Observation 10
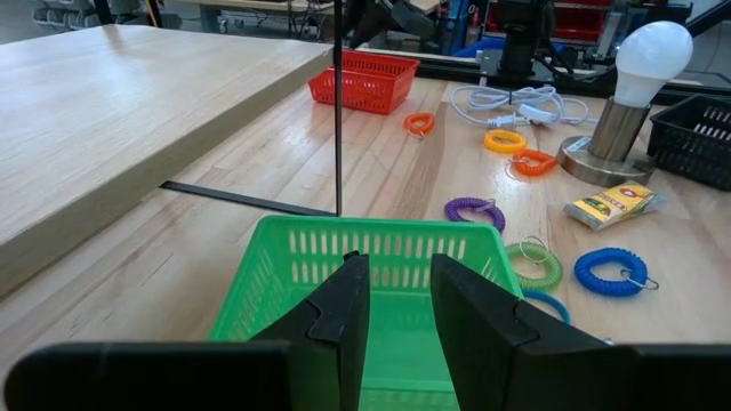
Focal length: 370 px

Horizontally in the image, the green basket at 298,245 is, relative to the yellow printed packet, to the left.
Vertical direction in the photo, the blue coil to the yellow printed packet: up.
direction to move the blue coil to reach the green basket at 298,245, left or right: left
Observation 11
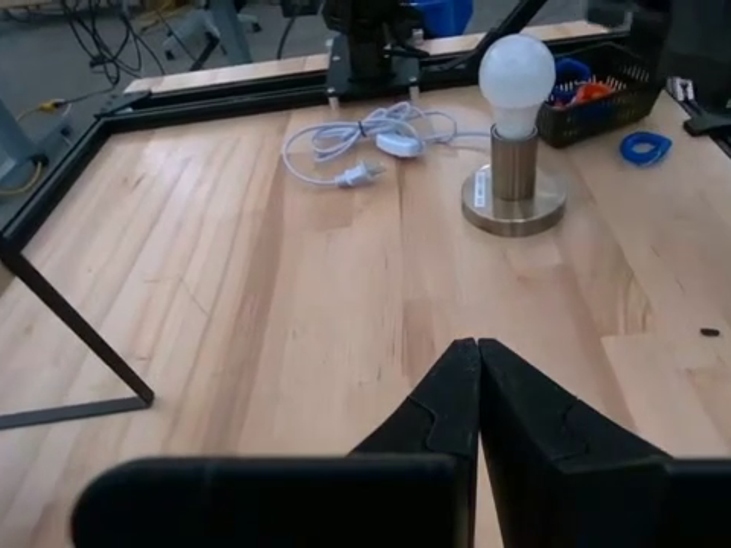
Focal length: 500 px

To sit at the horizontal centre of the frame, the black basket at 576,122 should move left.
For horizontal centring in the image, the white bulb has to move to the left.
